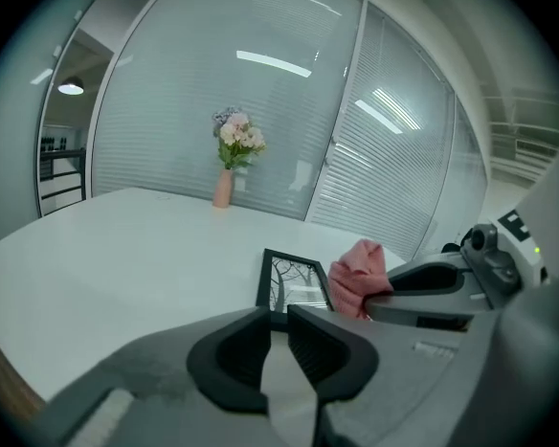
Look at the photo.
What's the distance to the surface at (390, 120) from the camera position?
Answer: 537 millimeters.
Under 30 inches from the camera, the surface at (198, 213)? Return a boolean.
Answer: True
